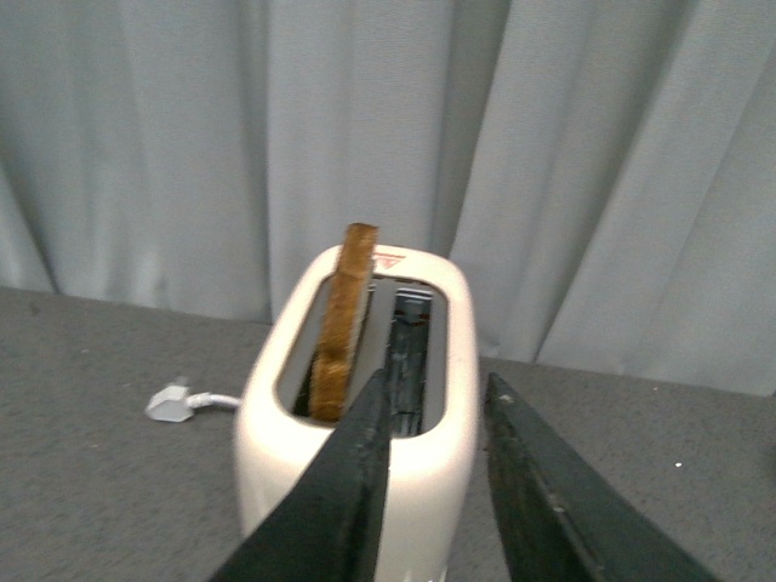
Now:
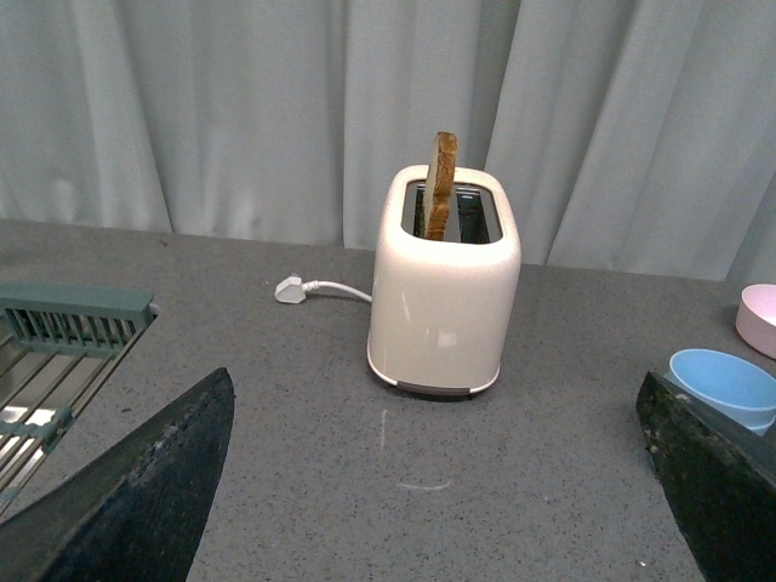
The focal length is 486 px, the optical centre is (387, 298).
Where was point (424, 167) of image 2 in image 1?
hidden
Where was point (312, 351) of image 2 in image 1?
[174, 516]
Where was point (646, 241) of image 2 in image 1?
[671, 344]
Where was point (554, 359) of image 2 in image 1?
hidden
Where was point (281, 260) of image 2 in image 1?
[183, 343]
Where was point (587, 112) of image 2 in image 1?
[600, 173]
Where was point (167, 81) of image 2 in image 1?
[28, 101]
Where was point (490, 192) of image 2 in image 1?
[446, 300]
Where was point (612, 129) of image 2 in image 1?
[635, 201]
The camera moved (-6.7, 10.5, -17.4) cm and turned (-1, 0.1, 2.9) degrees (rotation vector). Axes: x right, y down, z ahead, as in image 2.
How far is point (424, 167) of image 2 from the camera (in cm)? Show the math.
In image 1: hidden, so can't triangulate
Depth ≈ 53.6 cm
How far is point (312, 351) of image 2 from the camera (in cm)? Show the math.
In image 1: (174, 516)
Lens distortion: small
Corrected for the turn = (174, 516) rotated by (1, -0.1, -2.9) degrees = (186, 516)
Shift in y = 516 − 351 = 165 px
Pixels from centre = 516 − 298 = 218 px
Depth = (focal length × move down − pixels from centre × move ahead) ÷ shift = (486 × 10.5 − 218 × (-17.4)) ÷ 165 = (5103 − (-3793.2)) ÷ 165 = 8896.2 ÷ 165 = 53.9 cm
